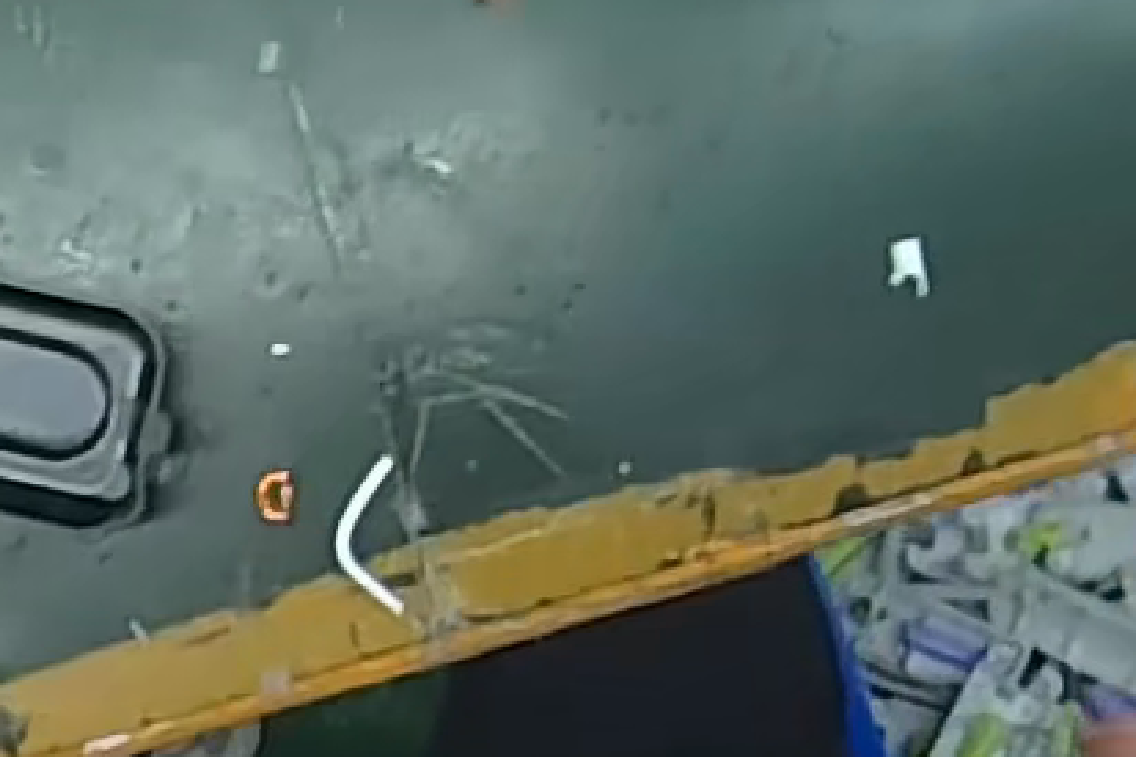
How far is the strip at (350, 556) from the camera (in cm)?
37.7
